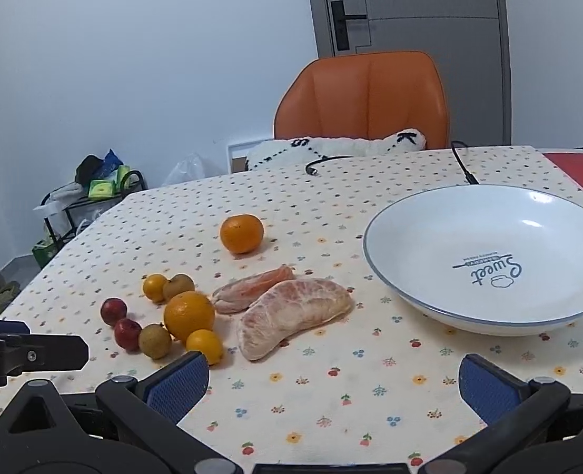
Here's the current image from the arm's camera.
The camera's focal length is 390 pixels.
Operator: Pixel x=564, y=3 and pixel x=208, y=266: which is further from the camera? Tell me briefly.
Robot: pixel x=564, y=3
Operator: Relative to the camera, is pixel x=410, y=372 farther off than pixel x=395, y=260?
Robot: No
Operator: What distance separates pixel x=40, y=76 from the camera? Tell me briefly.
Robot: Pixel x=40, y=76 sits about 1775 mm away.
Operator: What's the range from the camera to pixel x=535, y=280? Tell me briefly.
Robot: It's roughly 257 mm from the lens.
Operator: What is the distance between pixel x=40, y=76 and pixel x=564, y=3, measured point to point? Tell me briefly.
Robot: Straight line: 2497 mm.
